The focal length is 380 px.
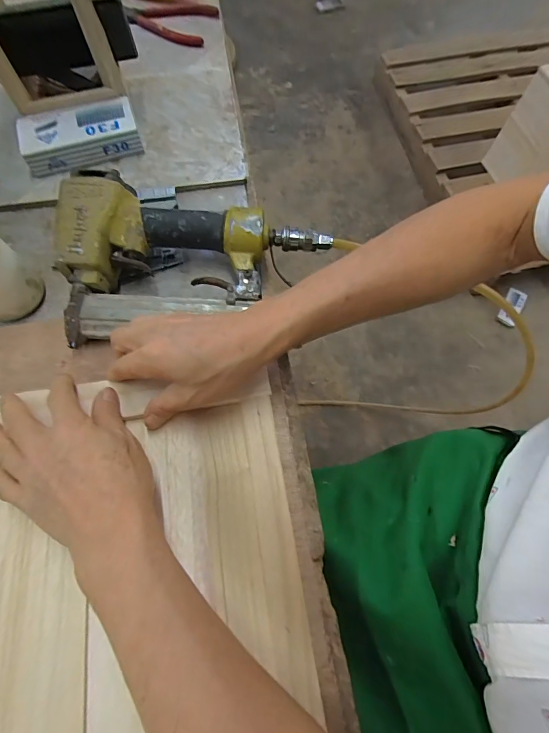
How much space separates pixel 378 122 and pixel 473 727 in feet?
5.65

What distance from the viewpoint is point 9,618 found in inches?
10.43

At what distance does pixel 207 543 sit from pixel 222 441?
7.8cm

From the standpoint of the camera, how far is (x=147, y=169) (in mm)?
440

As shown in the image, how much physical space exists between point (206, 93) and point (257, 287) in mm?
321

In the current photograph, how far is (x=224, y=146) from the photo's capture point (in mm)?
452

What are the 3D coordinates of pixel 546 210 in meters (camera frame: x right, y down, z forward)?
(0.174, -0.099, 0.242)

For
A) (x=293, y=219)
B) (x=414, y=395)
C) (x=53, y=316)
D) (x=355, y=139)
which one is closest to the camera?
(x=53, y=316)

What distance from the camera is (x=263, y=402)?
1.047 feet

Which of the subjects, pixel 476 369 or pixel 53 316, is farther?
pixel 476 369

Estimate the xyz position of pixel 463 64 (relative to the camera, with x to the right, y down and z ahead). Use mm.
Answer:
(757, -1207, 1516)

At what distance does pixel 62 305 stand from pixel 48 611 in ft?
0.88

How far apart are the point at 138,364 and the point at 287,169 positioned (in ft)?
4.45

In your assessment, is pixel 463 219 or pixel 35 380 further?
pixel 35 380

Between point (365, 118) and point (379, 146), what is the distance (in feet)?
0.48

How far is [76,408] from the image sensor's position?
0.895ft

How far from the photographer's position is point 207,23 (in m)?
0.54

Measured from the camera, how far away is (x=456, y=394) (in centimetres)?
107.0

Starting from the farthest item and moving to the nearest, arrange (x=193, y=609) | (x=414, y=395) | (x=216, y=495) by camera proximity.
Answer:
(x=414, y=395), (x=216, y=495), (x=193, y=609)

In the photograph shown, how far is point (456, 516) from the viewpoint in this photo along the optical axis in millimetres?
327

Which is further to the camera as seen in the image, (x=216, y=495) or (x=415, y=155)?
(x=415, y=155)

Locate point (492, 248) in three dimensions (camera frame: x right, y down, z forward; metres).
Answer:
(0.157, -0.085, 0.273)

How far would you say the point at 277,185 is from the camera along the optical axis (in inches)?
53.15
